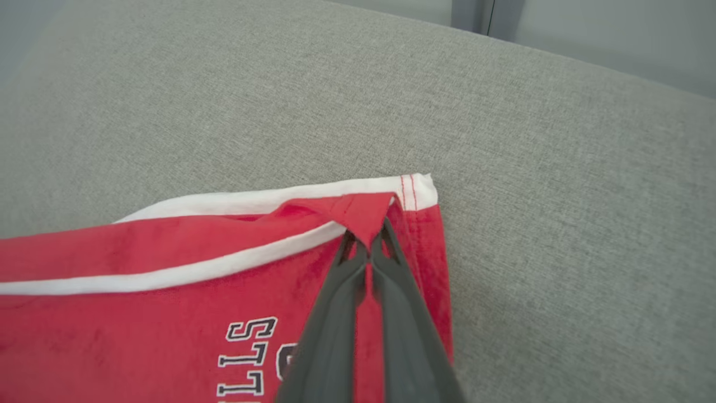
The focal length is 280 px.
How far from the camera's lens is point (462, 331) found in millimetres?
129

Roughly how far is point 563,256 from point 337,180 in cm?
12.3

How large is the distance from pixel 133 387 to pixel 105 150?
0.18 metres

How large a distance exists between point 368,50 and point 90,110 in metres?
0.25

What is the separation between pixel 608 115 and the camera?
0.16m

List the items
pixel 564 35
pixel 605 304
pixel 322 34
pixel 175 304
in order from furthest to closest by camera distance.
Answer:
pixel 564 35 > pixel 322 34 > pixel 175 304 > pixel 605 304

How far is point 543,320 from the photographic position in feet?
0.41

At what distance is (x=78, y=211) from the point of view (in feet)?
0.66

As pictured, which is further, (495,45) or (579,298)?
(495,45)

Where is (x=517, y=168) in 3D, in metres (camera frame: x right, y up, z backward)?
(0.088, 0.018, -0.152)

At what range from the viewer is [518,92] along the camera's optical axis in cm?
17.0

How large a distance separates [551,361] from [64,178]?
0.35 m

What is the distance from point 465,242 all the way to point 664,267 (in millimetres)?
91

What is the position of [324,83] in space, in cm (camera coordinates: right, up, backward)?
(-2.4, 8.3, -19.6)

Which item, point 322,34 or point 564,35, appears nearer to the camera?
point 322,34

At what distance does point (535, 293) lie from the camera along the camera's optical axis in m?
0.13

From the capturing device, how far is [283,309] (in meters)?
0.14

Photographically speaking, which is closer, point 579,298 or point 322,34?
point 579,298

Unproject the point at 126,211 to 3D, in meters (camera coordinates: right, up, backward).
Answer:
(-0.162, -0.008, -0.189)

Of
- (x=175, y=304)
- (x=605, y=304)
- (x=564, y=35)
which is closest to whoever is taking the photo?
(x=605, y=304)

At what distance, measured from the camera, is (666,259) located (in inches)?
4.84

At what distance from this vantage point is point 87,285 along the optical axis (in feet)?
0.52

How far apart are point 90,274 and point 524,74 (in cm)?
29.2
